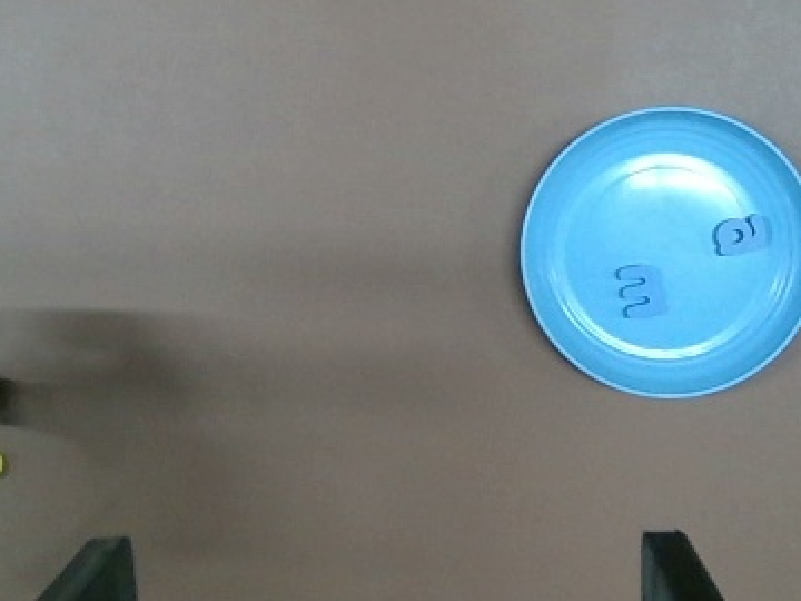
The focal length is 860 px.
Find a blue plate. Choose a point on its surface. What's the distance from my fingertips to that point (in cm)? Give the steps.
Where the fingertips would meet: pixel (390, 546), depth ≈ 16.4 cm
Blue plate: pixel (673, 241), depth ≈ 59.3 cm
Forward = object depth - fingertip depth = 59.3 - 16.4 = 42.9 cm
Right of the fingertips ≈ 16.6 cm
Down from the fingertips ≈ -5.4 cm
Distance = √(forward² + right² + down²) = √(42.9² + 16.6² + (-5.4)²) = 46.3 cm
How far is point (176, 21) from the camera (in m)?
0.642
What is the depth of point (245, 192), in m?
0.646
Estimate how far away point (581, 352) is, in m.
0.598
